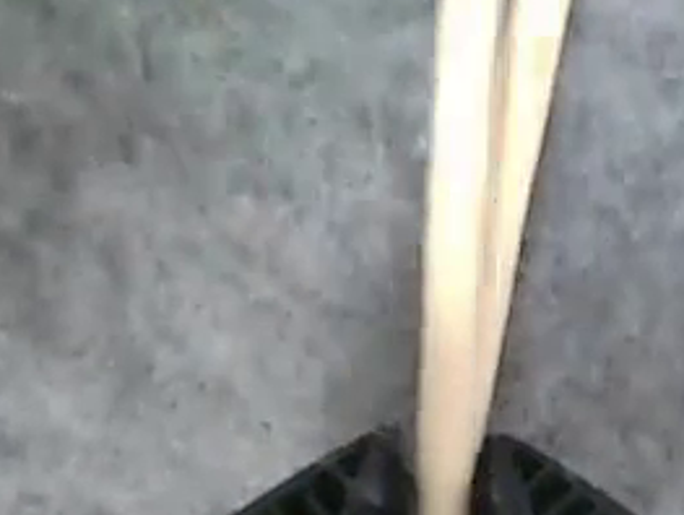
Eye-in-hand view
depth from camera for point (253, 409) about 0.14 m
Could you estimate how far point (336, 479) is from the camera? about 0.12 m
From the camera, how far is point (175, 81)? about 0.14 m
